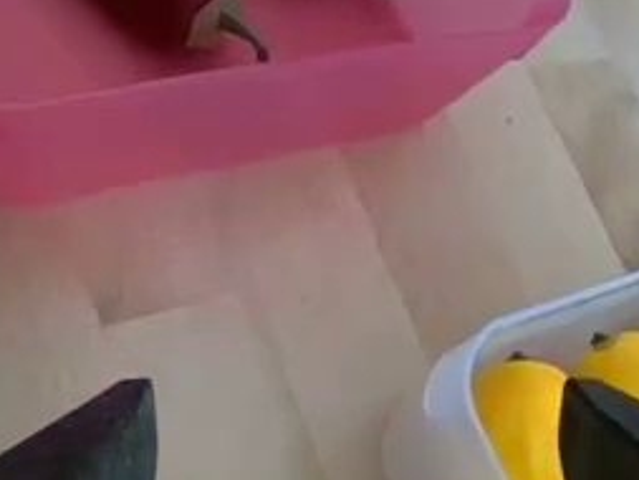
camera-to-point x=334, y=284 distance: 26.5 cm
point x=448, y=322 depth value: 27.4 cm
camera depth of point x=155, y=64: 27.2 cm
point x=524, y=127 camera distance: 31.9 cm
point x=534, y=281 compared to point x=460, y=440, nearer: point x=460, y=440
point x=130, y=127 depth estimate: 20.7 cm
